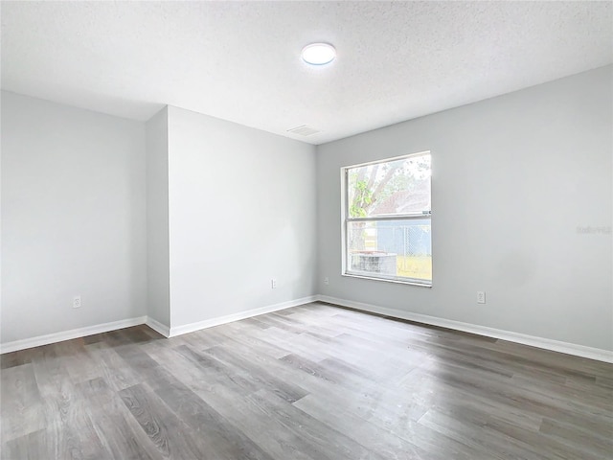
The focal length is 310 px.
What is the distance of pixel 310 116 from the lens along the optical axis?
3.69 m

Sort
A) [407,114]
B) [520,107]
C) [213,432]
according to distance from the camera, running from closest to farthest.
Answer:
[213,432]
[520,107]
[407,114]

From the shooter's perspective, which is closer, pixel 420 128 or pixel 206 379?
pixel 206 379

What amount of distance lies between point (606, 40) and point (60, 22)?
12.3 feet

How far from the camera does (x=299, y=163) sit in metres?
4.77

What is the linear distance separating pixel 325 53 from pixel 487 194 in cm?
222

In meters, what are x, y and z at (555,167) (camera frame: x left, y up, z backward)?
(-2.30, 0.58, -2.85)

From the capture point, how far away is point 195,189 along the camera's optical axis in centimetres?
355

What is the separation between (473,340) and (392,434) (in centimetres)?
184

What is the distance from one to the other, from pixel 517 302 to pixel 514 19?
246 cm

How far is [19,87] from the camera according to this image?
291 cm

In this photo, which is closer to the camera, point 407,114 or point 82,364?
point 82,364

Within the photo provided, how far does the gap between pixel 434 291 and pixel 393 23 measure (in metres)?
2.82

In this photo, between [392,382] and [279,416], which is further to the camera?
[392,382]

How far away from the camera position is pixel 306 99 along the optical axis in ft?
10.4

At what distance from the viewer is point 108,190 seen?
360 centimetres

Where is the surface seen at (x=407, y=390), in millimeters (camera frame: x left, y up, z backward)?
(-717, -1138, -2186)

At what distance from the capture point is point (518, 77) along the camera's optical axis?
2.77m

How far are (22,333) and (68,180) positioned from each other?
1600mm

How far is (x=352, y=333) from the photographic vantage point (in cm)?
335

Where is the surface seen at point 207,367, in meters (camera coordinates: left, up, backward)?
(0.83, -1.16, -2.59)

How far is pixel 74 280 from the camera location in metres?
3.36

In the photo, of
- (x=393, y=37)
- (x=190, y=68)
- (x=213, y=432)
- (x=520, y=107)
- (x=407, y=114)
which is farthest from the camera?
(x=407, y=114)
